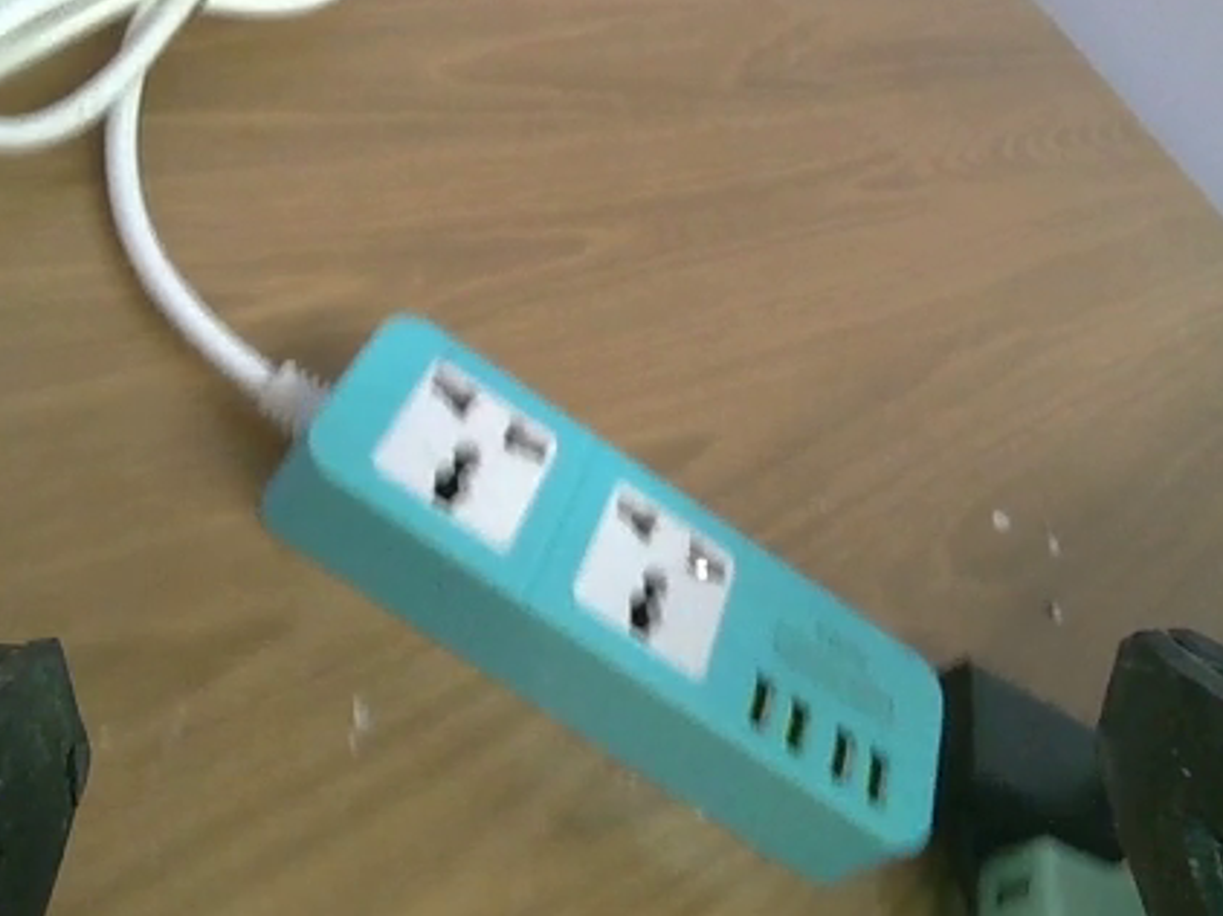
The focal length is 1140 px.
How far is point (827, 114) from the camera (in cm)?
47.1
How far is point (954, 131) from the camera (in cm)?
52.0
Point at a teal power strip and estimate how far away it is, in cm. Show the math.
Position in the image: (459, 500)
Edges: (323, 408), (931, 813)
Apparent span = √((931 - 323)² + (813 - 408)²) = 731 px
True span ≈ 15.7 cm
Distance = focal length · true span / apparent span = 1140 · 15.7 / 731 = 24.5 cm
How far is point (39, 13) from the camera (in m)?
0.257
